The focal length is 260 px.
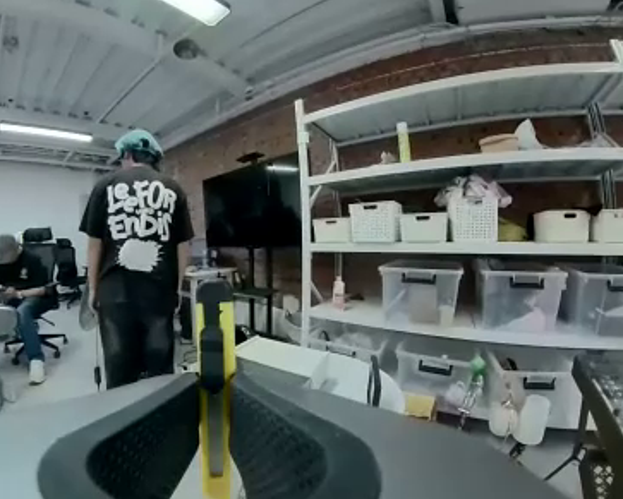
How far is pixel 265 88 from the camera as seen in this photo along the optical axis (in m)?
2.463

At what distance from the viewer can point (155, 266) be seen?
986mm

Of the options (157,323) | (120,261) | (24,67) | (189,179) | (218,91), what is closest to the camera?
(120,261)

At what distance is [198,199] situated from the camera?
3.160 meters

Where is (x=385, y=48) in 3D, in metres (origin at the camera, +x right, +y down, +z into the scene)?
(0.702, -1.588, 1.901)

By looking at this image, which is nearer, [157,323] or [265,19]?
[157,323]

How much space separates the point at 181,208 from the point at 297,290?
161.3 cm

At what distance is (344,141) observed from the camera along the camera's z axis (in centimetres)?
217.3

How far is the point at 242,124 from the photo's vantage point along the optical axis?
2.754 metres

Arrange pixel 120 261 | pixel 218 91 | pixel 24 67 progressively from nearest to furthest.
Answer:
pixel 120 261 → pixel 24 67 → pixel 218 91

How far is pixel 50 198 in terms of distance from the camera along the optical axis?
3.281 metres

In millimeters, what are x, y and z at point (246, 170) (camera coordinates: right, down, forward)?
(-536, -693, 2157)

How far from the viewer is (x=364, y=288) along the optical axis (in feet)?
7.324

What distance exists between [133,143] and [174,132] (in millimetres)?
3125

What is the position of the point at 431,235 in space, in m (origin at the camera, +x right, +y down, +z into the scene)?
(0.622, -0.070, 1.383)

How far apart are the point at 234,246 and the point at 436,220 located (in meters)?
1.630

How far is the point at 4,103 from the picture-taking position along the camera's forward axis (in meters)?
1.445

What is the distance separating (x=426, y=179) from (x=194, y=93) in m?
2.778

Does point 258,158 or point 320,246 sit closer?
point 320,246

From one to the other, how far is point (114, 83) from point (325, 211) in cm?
274.2

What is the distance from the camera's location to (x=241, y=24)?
5.889ft

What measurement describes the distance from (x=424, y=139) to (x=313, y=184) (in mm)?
988
